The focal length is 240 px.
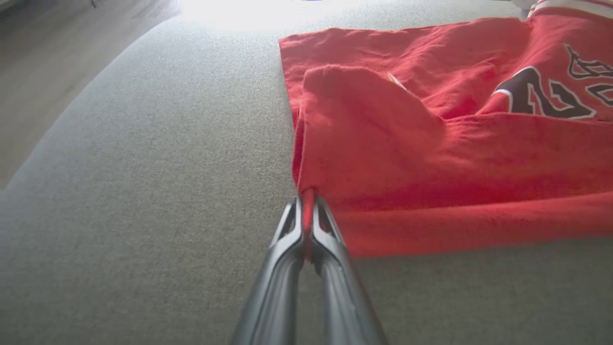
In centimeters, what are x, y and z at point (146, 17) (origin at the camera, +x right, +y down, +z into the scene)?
(-91.9, -85.6, 131.5)

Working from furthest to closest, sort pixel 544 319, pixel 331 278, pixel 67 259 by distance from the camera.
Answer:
1. pixel 67 259
2. pixel 544 319
3. pixel 331 278

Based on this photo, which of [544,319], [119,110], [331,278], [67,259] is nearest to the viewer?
[331,278]

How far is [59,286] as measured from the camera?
0.113 metres

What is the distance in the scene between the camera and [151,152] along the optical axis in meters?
0.158

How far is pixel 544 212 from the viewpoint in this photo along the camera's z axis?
0.360ft

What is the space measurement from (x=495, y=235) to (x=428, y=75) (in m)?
0.118

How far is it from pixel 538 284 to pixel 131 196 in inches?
8.77

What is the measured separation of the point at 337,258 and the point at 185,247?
89mm

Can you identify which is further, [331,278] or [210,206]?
[210,206]

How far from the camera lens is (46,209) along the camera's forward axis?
0.460ft

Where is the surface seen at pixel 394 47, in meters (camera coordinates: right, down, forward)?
(0.076, -0.100, 0.198)

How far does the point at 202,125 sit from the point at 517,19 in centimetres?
29.4

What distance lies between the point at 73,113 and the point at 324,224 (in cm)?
26.2

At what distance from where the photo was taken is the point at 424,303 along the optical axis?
4.09 inches

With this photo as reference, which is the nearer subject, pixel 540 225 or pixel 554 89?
pixel 540 225

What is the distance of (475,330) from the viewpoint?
0.098 metres

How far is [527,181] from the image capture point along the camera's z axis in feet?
0.398

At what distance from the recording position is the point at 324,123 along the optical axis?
0.114 meters

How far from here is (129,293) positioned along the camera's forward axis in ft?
0.364

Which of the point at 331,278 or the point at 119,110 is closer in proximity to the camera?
the point at 331,278

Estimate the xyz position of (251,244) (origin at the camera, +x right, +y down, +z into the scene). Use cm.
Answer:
(-2.8, 4.1, 12.0)

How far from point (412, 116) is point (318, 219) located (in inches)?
3.13
